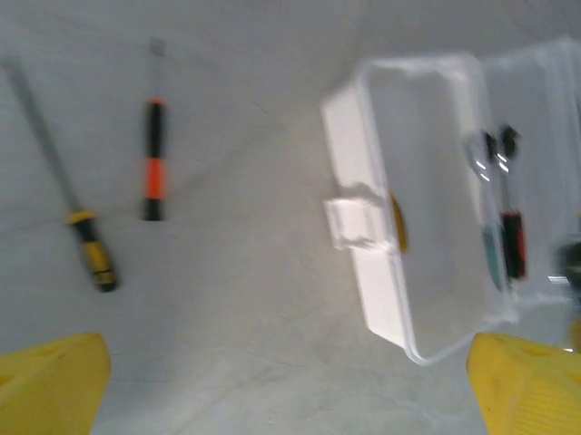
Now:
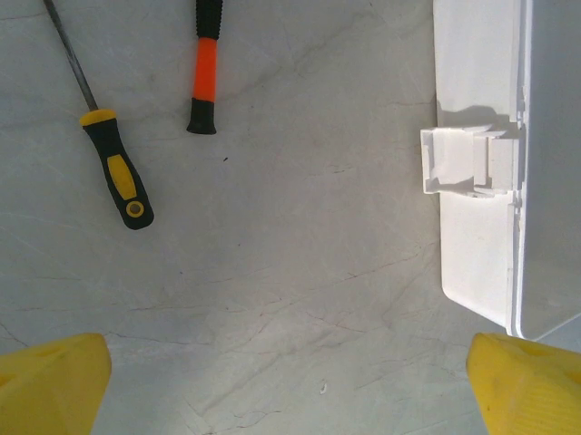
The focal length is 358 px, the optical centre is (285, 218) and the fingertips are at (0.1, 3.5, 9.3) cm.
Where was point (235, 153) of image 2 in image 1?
[180, 232]
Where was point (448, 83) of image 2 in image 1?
[340, 166]
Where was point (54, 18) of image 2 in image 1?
[49, 159]
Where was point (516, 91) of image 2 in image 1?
[372, 173]
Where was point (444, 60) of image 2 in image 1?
[334, 150]
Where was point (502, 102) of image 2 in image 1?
[368, 180]
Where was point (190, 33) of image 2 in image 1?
[142, 156]
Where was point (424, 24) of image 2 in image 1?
[317, 126]
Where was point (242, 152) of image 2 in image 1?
[185, 231]
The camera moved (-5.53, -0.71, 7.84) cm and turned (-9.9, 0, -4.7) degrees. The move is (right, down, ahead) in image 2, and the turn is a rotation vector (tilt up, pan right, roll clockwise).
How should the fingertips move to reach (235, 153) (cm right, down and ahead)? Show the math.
Same point in image 1: (180, 232)
Lens distortion: small
With the camera's turn undone = (180, 232) rotated by (9.9, 0, 4.7) degrees = (181, 161)
Shift in x = 181 - 235 = -54 px
Pixels from centre = 181 - 285 = -104 px
Depth = (focal length * move right - pixels from centre * move ahead) / shift = (358 * (-5.53) - (-104) * 7.84) / (-54) = (-1979.74 - (-815.36)) / (-54) = -1164.38 / (-54) = 21.6 cm
Right of the camera = (x - centre x) * depth / focal length = (235 - 285) * 21.6 / 358 = -3.0 cm
Down from the camera = (y - centre y) * depth / focal length = (153 - 218) * 21.6 / 358 = -3.9 cm
From the fingertips = (right, down, depth) - fingertips = (-3.0, -3.9, 21.6) - (0.1, 3.5, 9.3) = (-3.1, -7.4, 12.3) cm
Between the fingers? no
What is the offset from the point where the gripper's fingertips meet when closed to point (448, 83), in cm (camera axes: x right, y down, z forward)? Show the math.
Same point in image 1: (340, 166)
Lens distortion: small
With the camera's turn undone = (340, 166) rotated by (9.9, 0, 4.7) degrees = (349, 106)
Shift in x = 349 - 448 = -99 px
Pixels from centre = 349 - 285 = 64 px
Depth = (focal length * move right - pixels from centre * move ahead) / shift = (358 * (-5.53) - 64 * 7.84) / (-99) = (-1979.74 - 501.76) / (-99) = -2481.5 / (-99) = 25.1 cm
Right of the camera ≈ 11.6 cm
Down from the camera ≈ -9.6 cm
From the fingertips = (right, down, depth) - fingertips = (11.6, -9.6, 25.1) - (0.1, 3.5, 9.3) = (11.5, -13.1, 15.8) cm
Between the fingers? no
